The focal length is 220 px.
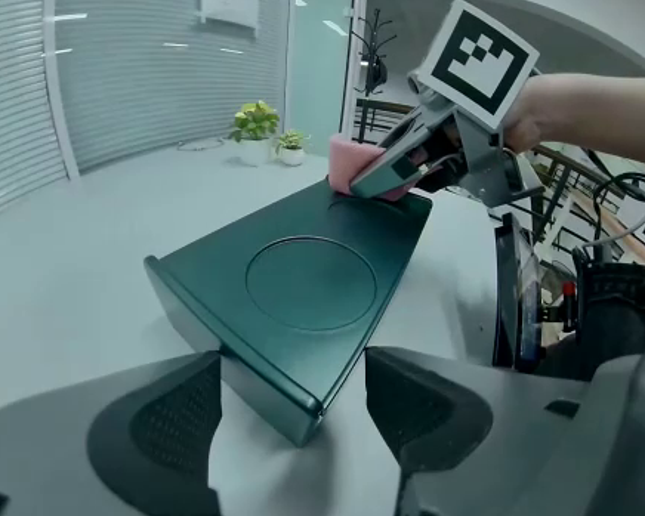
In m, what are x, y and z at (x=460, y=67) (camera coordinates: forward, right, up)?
(0.101, 0.089, 0.114)

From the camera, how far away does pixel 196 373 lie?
2.46 inches

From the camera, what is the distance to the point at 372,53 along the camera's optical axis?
54.18 inches

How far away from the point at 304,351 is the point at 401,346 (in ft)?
0.387

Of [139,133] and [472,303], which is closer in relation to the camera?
[472,303]

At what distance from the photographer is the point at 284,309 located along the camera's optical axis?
11.5cm

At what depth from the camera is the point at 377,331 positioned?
19.2 cm

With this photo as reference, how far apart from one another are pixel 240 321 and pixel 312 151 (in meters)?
1.801

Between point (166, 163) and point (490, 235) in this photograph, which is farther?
point (166, 163)

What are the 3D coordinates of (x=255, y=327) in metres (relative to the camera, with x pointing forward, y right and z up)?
(0.103, -0.032, -0.034)

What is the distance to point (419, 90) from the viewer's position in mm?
158

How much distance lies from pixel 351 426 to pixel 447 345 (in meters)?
0.114

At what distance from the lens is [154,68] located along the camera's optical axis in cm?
46.2

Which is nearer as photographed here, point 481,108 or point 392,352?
point 392,352

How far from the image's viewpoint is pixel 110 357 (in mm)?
124

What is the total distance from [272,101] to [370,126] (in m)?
1.527

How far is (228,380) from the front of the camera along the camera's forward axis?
12.6 centimetres

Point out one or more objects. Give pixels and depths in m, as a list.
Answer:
- cloth (342, 155): 0.210 m
- box (306, 289): 0.128 m
